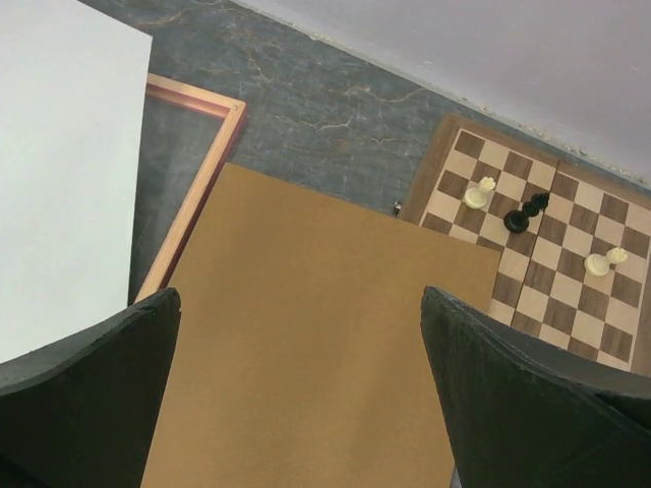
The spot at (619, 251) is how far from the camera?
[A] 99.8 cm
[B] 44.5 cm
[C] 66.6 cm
B
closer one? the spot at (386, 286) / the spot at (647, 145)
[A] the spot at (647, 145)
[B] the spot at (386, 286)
B
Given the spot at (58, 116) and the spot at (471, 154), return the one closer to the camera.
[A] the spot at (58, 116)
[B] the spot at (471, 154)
A
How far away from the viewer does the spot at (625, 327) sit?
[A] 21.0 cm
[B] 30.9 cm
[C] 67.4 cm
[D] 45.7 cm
D
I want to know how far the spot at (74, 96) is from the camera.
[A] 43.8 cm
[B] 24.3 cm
A
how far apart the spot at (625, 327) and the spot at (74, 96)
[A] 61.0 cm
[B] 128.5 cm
A
